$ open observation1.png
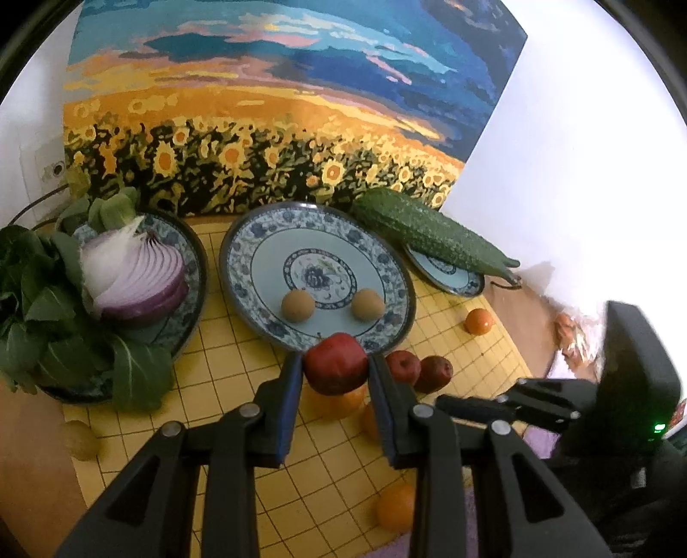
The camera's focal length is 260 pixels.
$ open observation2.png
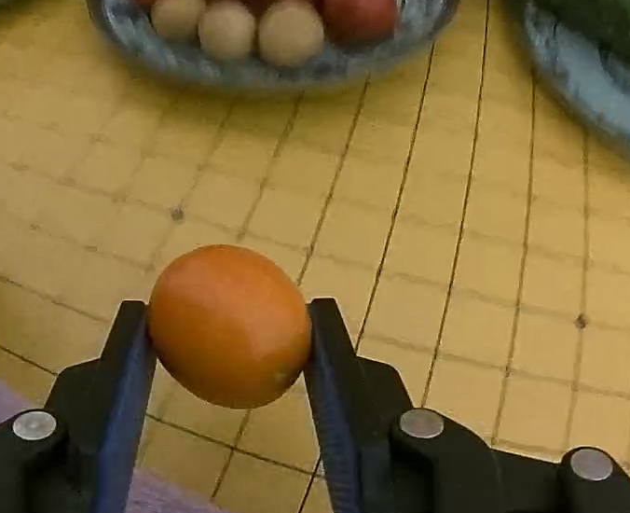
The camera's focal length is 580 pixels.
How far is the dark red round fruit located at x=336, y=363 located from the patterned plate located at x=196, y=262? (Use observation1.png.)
About 135 mm.
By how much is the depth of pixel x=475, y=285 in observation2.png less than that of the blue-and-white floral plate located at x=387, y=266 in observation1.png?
84 mm.
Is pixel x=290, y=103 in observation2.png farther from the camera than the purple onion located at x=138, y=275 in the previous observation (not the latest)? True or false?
True.
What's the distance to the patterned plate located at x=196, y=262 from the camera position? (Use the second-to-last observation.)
About 178 mm.
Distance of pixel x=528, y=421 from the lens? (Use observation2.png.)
About 157 mm.
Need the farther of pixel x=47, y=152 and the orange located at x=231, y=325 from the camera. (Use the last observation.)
Pixel x=47, y=152.
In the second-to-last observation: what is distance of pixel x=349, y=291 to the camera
About 232 mm.
